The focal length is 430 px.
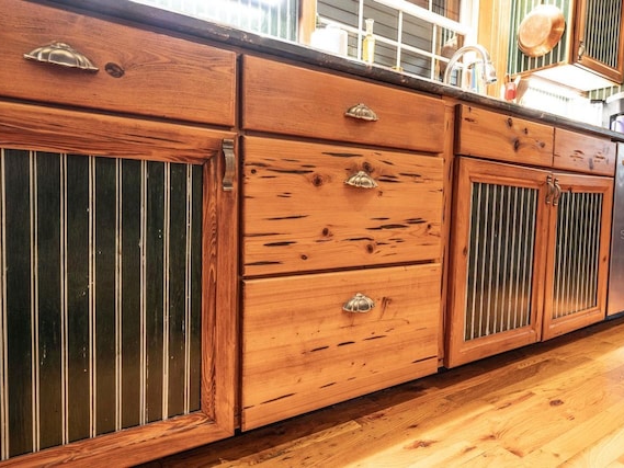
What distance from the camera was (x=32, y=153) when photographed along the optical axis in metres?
0.67

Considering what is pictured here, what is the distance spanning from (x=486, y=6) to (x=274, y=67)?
189 cm

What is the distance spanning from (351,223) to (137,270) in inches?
18.4

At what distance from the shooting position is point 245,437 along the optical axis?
1012 millimetres

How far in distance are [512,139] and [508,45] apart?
52.1 inches

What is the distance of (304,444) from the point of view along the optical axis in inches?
38.6

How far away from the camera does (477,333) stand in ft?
4.31

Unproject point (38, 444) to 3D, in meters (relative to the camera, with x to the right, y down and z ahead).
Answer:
(-0.44, 0.34, 0.71)

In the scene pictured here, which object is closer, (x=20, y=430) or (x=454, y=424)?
(x=20, y=430)

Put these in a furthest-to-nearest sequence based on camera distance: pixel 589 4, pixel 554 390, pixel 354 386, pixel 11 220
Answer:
pixel 589 4 → pixel 554 390 → pixel 354 386 → pixel 11 220

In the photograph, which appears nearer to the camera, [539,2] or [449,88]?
[449,88]

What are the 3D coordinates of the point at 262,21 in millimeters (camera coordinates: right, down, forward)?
(-174, -754, 1536)

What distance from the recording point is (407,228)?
110 cm

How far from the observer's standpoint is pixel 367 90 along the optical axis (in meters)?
1.00

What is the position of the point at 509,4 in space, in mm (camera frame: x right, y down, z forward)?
(1064, -1235, 2303)

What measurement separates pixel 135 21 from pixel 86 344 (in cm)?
55

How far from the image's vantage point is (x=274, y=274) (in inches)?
35.5

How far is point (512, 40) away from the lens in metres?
2.33

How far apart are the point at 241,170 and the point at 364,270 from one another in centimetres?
39

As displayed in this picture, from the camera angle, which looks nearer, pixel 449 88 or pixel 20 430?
pixel 20 430

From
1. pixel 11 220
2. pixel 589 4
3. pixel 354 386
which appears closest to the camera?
pixel 11 220

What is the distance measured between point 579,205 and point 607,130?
0.34 meters

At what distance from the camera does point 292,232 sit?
2.98 ft
